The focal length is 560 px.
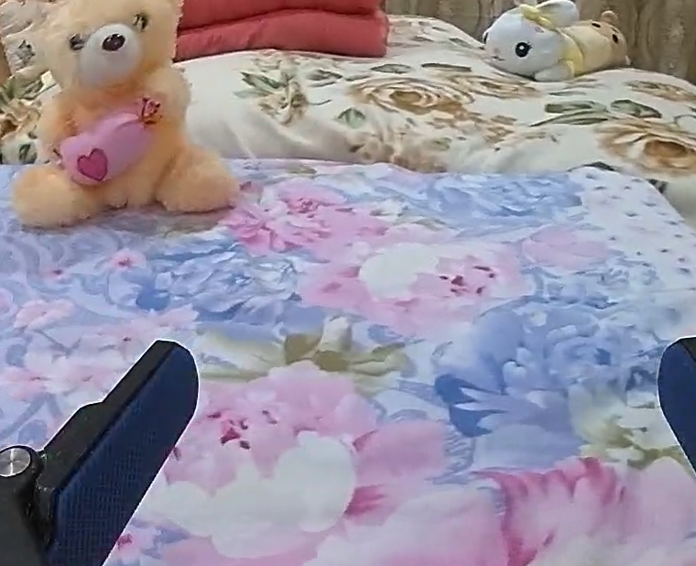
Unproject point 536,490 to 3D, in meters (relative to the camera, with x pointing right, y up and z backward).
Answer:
(0.075, -0.090, -0.219)

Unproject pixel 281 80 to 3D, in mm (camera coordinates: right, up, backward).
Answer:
(-104, 297, -801)

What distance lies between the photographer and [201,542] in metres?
0.201

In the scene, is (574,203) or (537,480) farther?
(574,203)

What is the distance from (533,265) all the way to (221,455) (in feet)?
0.842

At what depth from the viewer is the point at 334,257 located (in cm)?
40.6

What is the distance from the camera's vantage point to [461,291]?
36.4 cm

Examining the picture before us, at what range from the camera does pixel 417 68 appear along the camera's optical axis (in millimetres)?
831

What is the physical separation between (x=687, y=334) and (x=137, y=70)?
44.6 cm

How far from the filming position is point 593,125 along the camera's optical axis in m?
0.624

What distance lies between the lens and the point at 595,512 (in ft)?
0.666

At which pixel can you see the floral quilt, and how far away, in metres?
(414, 368), 0.298 metres

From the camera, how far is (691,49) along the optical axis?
133.5cm

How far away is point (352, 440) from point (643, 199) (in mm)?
400

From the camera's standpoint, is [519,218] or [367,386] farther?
[519,218]

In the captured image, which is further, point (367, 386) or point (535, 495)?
point (367, 386)

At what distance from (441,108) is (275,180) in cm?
28.7

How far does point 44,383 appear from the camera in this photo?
0.277 metres
